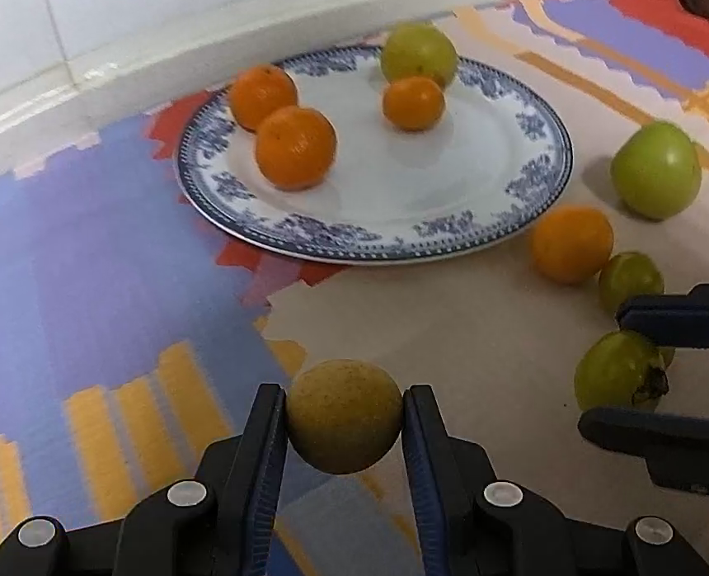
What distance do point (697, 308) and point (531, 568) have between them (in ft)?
0.305

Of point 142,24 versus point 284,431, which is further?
point 142,24

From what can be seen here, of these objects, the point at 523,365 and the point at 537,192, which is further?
the point at 537,192

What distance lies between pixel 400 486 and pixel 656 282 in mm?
126

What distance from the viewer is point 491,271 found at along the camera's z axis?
211 millimetres

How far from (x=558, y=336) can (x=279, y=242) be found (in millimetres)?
119

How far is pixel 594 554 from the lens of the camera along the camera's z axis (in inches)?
2.73

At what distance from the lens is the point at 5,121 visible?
25.5cm

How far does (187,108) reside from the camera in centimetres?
30.6

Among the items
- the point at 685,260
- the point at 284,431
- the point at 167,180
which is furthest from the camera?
the point at 167,180

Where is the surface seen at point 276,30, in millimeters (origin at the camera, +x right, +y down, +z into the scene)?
(-55, -182, 323)

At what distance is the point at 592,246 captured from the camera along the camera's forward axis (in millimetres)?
190

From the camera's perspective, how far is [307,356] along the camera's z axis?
188 millimetres

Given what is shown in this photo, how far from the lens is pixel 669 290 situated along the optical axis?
0.199 m

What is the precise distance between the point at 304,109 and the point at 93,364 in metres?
0.152

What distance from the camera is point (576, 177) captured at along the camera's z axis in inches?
10.01

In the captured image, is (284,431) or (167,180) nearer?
(284,431)

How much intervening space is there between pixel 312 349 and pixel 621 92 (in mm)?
307

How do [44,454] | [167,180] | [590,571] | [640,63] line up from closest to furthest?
[590,571] < [44,454] < [167,180] < [640,63]

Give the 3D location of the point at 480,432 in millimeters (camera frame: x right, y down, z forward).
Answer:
(43, 49, 164)

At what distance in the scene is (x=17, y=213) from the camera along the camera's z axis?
25.2 cm

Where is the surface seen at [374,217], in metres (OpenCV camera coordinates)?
(0.009, -0.032, 0.228)

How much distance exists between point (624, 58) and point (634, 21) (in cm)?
12.7
